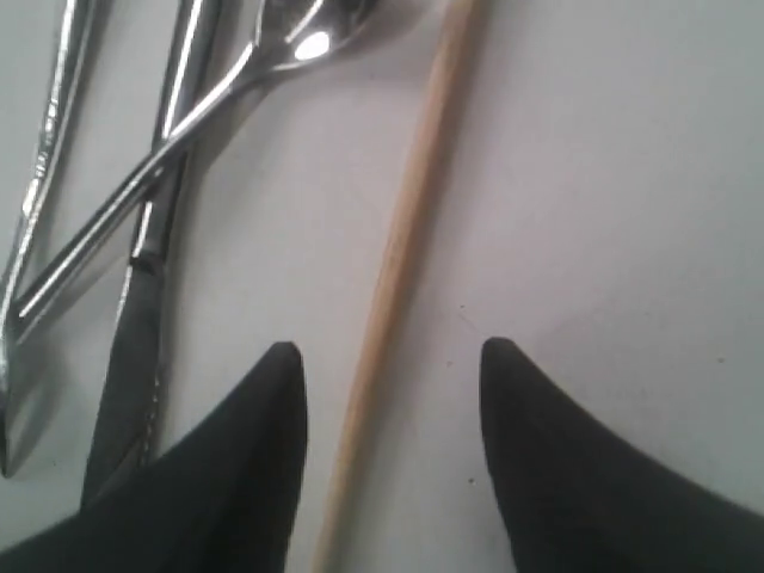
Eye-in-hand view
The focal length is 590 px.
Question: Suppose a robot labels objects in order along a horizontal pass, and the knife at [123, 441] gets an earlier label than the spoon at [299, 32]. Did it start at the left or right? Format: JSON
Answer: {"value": "left"}

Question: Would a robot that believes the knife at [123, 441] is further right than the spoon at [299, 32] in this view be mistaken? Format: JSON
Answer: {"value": "yes"}

